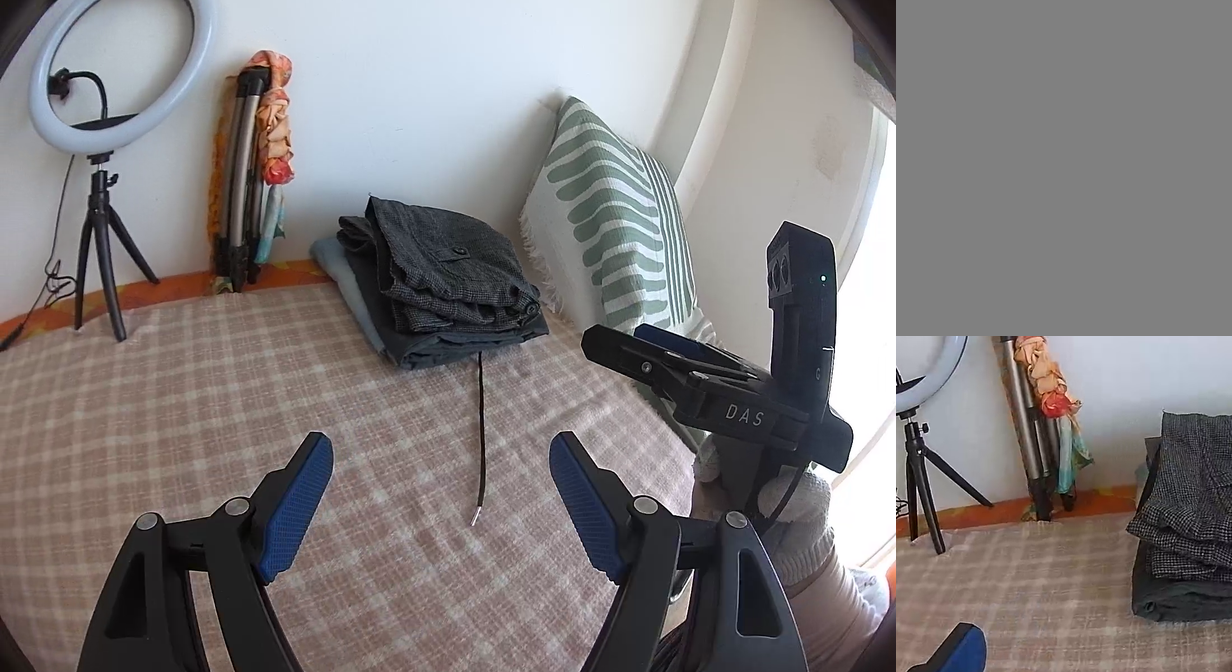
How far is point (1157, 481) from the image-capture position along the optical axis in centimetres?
35.6

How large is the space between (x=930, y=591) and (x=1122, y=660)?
287 millimetres

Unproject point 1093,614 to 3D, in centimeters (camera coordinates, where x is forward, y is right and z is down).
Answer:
(36.5, 2.8, 11.2)

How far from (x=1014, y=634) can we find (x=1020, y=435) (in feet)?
0.832

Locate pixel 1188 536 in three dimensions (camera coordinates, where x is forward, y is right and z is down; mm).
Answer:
(295, 103, 27)

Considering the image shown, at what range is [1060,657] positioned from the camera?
12.95 inches

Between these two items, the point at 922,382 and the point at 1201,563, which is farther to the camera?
the point at 922,382

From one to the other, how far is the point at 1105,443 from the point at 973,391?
0.222m

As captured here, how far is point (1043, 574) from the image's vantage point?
0.442m

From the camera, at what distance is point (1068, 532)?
50.0cm

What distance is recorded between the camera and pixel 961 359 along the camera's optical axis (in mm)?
514

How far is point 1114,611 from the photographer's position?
0.360m

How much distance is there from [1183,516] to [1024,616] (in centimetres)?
20.3

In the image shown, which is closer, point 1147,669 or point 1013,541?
point 1147,669

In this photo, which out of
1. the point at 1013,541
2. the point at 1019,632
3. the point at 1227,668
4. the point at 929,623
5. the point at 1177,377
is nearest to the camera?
the point at 1227,668

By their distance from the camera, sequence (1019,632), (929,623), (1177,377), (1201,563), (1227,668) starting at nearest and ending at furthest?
(1227,668) → (1201,563) → (1019,632) → (929,623) → (1177,377)

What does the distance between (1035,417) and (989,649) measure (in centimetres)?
29.2

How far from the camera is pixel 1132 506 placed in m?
0.520

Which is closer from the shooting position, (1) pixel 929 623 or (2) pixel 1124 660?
(2) pixel 1124 660

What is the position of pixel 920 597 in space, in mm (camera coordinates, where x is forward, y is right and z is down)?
(467, -200, 122)

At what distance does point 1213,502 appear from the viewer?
317 mm

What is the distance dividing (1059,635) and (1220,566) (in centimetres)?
17.1

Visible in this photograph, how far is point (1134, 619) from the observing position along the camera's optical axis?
1.130ft
